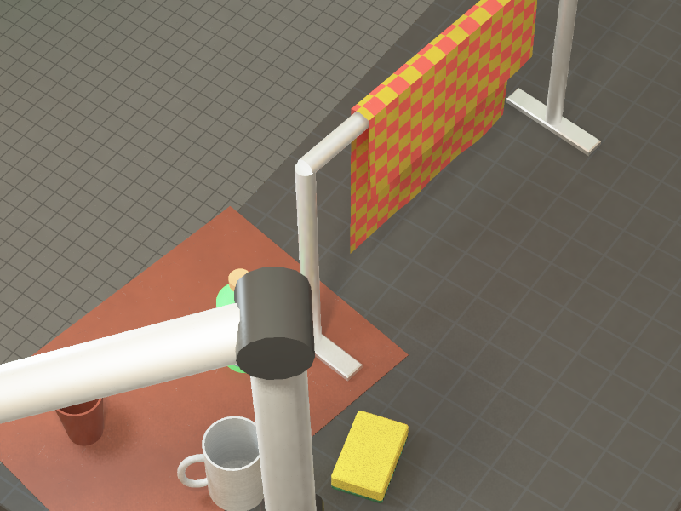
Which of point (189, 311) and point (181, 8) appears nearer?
point (189, 311)

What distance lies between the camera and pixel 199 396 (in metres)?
2.473

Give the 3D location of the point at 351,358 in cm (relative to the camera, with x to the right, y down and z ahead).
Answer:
(1.6, 14.2, 249.2)

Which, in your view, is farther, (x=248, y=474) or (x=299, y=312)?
(x=248, y=474)

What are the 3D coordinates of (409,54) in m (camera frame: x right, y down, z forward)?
(0.109, -0.315, 2.841)

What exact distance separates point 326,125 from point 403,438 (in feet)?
1.898

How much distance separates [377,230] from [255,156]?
1.231m

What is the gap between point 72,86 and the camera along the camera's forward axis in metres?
3.956

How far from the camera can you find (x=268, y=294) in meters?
1.765

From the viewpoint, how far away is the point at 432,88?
7.613 feet

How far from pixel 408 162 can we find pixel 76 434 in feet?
1.869

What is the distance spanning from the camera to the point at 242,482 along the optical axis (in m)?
2.305

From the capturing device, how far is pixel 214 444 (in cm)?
235.0

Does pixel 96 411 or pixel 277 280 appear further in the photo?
pixel 96 411

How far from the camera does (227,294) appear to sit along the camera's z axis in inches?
94.06

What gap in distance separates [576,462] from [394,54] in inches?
30.30

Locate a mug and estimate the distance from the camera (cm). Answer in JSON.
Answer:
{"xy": [229, 451], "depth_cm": 238.9}

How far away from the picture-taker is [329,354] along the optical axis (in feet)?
8.189
